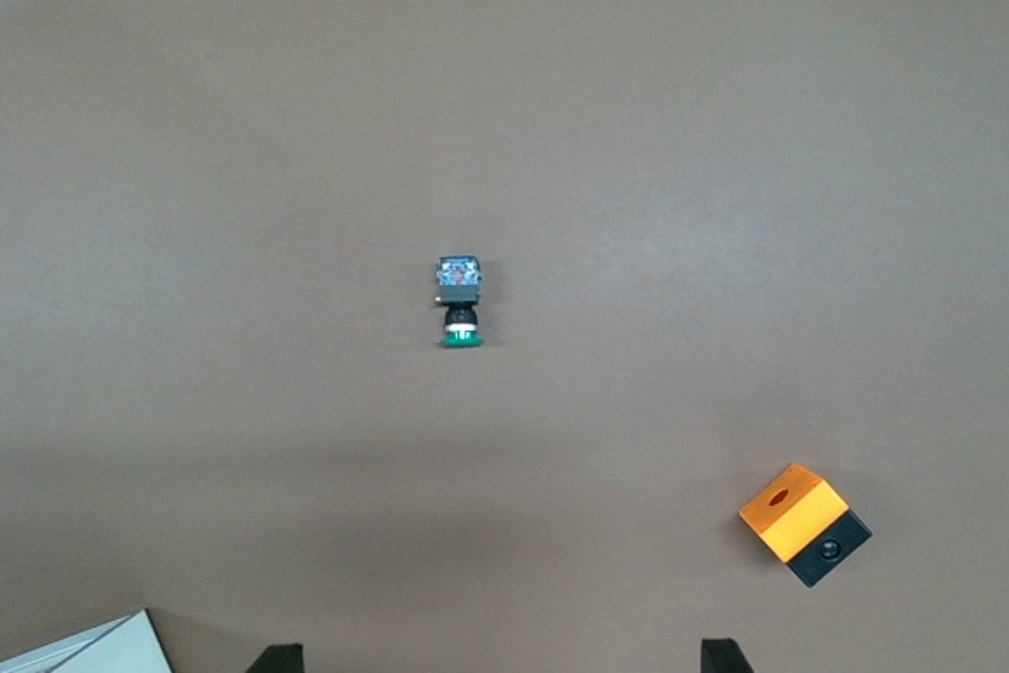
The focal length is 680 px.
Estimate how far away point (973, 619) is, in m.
0.650
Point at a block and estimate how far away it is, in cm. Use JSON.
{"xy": [806, 522], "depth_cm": 56.3}
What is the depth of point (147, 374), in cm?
63.7
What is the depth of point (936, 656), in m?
0.656
